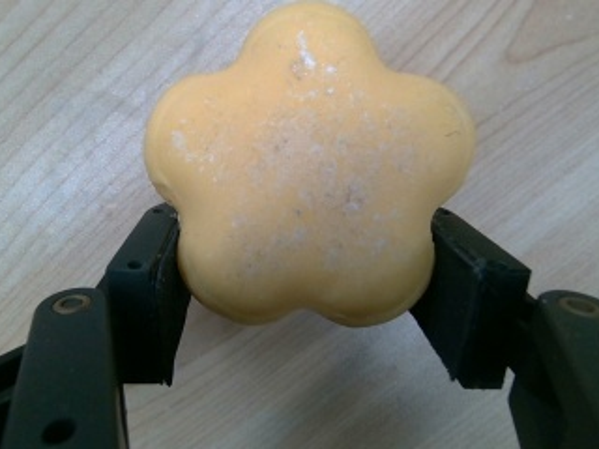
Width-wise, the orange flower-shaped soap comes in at 2.3 inches.
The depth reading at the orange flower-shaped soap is 2.7 inches.
